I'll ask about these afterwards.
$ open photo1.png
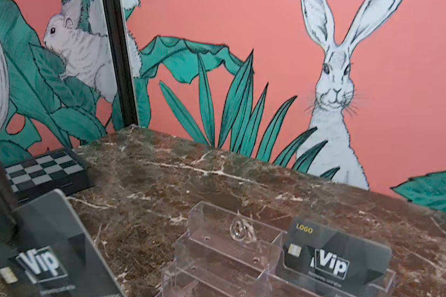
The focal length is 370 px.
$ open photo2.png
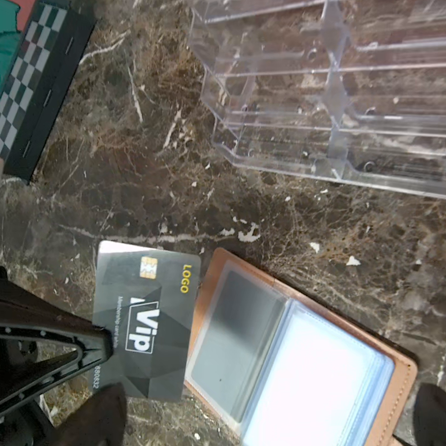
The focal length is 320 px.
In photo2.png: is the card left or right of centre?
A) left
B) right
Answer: A
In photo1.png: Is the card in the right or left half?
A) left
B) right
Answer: B
